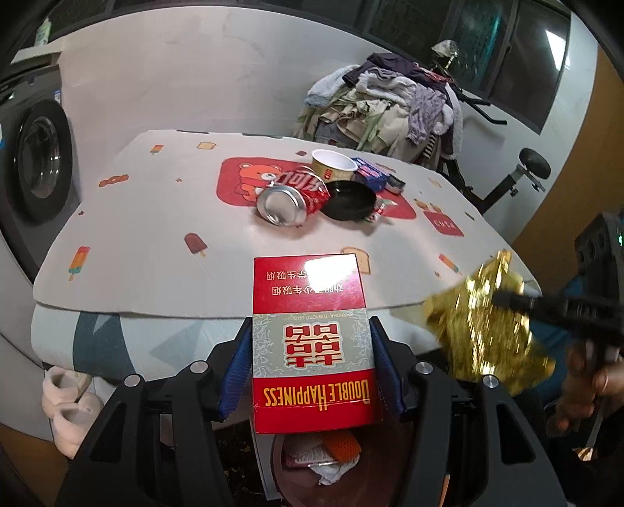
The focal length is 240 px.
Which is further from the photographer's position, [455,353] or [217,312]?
[217,312]

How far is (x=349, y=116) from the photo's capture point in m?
0.873

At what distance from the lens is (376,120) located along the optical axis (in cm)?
81.8

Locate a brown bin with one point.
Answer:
(374, 468)

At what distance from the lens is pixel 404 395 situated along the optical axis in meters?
0.067

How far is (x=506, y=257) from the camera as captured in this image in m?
0.174

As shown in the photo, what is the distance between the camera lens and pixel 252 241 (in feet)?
0.944

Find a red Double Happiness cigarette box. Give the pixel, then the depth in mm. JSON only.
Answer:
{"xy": [312, 343], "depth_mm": 103}

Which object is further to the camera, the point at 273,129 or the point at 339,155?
the point at 273,129

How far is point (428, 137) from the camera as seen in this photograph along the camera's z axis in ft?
2.792

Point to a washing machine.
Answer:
(35,164)

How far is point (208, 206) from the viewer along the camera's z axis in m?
0.315

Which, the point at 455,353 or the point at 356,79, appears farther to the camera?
the point at 356,79

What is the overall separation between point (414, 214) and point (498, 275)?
0.301 m

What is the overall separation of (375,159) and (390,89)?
0.508 metres

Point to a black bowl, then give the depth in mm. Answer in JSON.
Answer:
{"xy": [348, 199], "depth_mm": 384}

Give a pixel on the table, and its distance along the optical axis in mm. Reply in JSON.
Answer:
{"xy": [156, 234], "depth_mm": 254}

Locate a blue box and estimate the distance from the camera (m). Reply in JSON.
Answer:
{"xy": [372, 174], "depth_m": 0.443}

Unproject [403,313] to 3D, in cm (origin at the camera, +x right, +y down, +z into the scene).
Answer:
(11.1, 6.5, 27.0)

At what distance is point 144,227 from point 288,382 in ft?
0.912

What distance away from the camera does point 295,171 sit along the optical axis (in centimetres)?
34.0

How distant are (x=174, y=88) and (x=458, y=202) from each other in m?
1.222

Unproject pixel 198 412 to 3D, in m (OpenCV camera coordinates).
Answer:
(-0.033, 0.045, 0.055)
